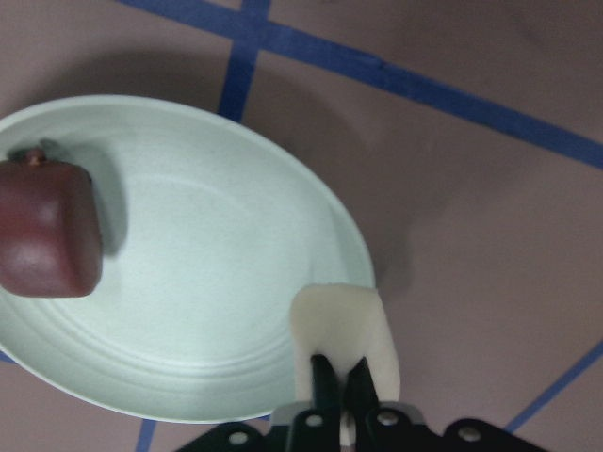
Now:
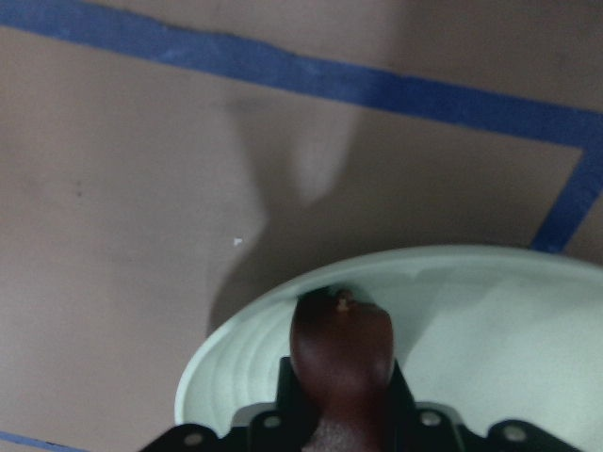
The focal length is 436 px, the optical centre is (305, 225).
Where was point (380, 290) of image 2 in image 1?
[106, 149]
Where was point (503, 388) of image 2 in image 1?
[224, 250]
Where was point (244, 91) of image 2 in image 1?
out of view
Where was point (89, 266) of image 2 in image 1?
out of view
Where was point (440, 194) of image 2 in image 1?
[139, 68]
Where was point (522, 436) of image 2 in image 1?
on the gripper
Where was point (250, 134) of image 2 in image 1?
out of view
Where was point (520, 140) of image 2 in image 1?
[185, 28]
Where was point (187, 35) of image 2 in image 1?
out of view
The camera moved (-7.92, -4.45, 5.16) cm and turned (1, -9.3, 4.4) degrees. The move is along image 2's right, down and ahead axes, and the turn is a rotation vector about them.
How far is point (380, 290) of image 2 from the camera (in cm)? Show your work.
Same point in image 1: (106, 149)
Lens distortion: small
With the camera's turn undone = (106, 149) rotated by (-1, 9.3, -4.4) degrees = (182, 173)
Shift in x = 182 - 380 = -198 px
Pixels from centre = 182 - 305 = -123 px
Depth = (focal length * move right - pixels from centre * move ahead) / shift = (436 * (-7.92) - (-123) * 5.16) / (-198) = (-3453.12 - (-634.68)) / (-198) = -2818.44 / (-198) = 14.2 cm
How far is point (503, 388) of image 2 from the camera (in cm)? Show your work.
Same point in image 1: (224, 250)
Lens distortion: small
With the camera's turn undone = (224, 250) rotated by (-1, 9.3, -4.4) degrees = (298, 261)
Shift in x = 298 - 503 = -205 px
Pixels from centre = 298 - 305 = -7 px
Depth = (focal length * move right - pixels from centre * move ahead) / shift = (436 * (-7.92) - (-7) * 5.16) / (-205) = (-3453.12 - (-36.12)) / (-205) = -3417 / (-205) = 16.7 cm
